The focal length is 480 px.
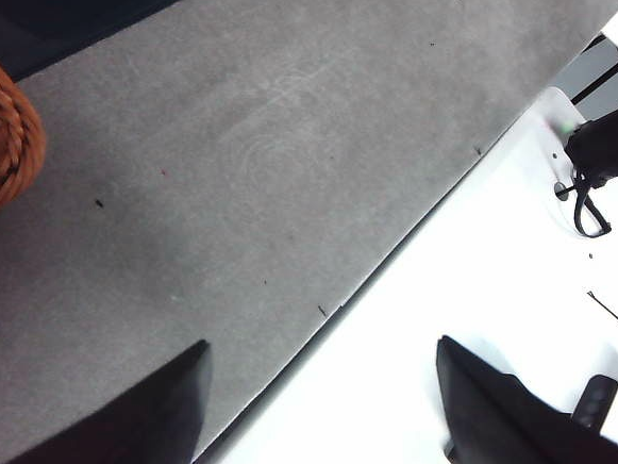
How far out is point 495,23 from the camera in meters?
0.494

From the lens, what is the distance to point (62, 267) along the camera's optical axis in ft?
0.918

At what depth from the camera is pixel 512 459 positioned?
8.0cm

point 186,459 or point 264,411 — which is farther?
point 264,411

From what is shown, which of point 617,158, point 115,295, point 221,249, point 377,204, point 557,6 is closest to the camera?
point 115,295

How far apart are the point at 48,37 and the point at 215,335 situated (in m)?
0.211

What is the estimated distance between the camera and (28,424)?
25.7 cm

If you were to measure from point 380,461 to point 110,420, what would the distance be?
0.943ft

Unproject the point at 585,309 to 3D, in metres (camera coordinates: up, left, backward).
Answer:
(-0.073, -0.261, -0.448)

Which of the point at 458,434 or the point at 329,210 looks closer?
the point at 458,434

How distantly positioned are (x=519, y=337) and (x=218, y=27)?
346mm

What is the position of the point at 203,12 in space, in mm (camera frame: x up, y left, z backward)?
(159, 76, -356)

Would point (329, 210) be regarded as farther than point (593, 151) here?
No

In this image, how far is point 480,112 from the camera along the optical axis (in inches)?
17.90

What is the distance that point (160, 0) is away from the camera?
0.343 meters

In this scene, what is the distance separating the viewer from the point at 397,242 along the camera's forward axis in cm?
38.0

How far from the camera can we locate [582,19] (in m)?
0.567

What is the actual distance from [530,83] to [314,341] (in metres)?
0.360

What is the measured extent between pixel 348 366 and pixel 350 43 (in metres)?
0.263

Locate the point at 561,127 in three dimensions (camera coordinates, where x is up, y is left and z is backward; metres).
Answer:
(0.109, -0.262, -0.497)

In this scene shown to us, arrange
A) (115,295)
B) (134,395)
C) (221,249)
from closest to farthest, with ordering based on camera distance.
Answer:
(134,395) → (115,295) → (221,249)

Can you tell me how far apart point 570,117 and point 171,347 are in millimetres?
461

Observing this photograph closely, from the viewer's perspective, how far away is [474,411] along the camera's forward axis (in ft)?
0.308
